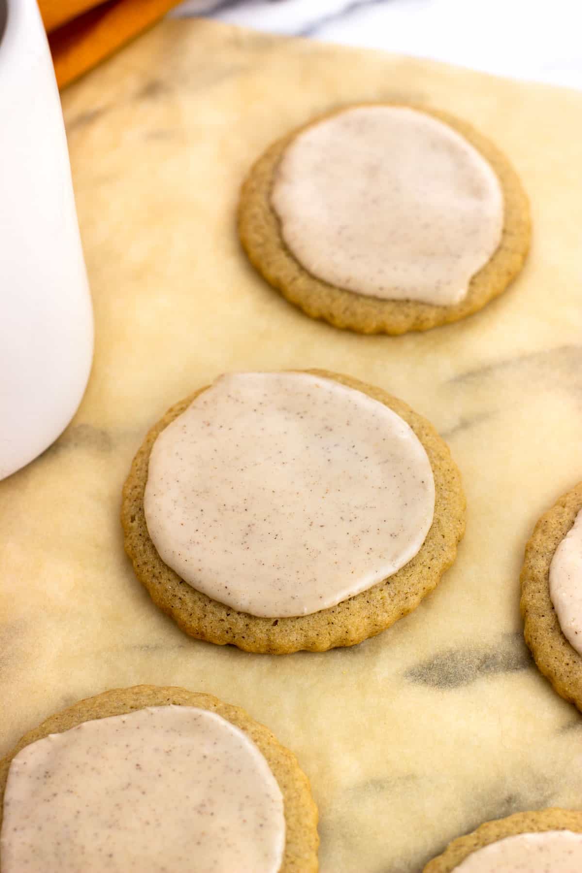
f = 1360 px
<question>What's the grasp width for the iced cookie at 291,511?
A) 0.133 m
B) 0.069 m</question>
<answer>B)</answer>
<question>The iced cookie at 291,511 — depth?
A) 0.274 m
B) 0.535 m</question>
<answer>A)</answer>
